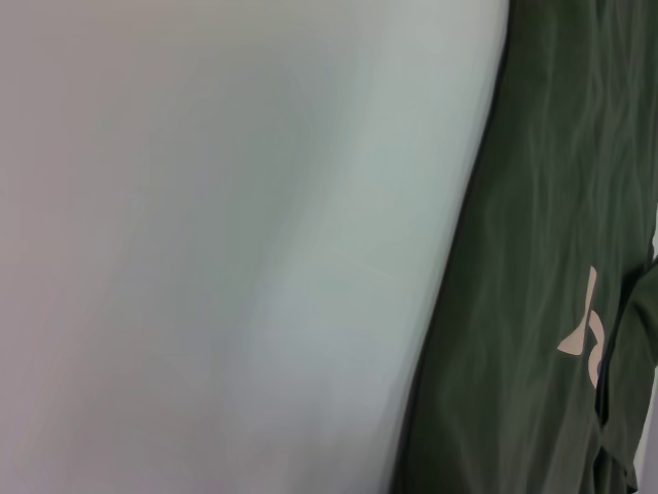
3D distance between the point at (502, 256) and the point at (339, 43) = 11 centimetres
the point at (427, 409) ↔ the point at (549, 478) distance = 18 centimetres
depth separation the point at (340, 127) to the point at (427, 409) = 5 centimetres
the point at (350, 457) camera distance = 16 centimetres
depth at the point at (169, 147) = 10 centimetres
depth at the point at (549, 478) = 33 centimetres
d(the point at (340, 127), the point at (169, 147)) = 5 centimetres
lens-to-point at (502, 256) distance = 21 centimetres
